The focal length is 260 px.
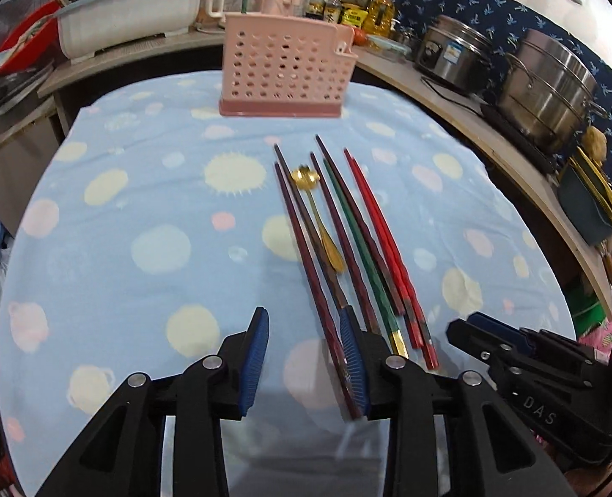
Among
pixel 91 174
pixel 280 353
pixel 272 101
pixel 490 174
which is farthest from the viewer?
pixel 490 174

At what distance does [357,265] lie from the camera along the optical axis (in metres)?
0.20

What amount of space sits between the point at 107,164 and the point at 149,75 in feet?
1.33

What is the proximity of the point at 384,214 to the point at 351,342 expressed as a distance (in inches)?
6.84

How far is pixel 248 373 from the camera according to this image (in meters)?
0.08

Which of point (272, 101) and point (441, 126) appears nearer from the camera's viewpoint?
point (272, 101)

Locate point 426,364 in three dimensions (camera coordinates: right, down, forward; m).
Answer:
(0.088, 0.085, 0.164)

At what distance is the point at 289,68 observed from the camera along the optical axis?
10.93 inches

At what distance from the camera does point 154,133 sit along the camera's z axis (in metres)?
0.26

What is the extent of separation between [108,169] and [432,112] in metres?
0.63

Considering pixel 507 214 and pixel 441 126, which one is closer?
pixel 507 214

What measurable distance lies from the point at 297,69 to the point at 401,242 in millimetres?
254

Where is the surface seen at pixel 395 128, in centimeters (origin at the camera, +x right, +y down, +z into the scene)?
(15.0, -19.9, 38.3)

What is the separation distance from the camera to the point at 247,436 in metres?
0.12

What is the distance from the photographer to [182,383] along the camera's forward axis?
0.06 meters

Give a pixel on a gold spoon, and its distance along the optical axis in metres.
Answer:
(317,215), 0.228 metres

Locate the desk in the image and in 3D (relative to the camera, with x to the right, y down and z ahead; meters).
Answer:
(133,233), at (-0.140, -0.012, 0.178)

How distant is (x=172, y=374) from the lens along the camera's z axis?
0.424ft

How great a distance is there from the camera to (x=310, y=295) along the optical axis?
18.1 cm
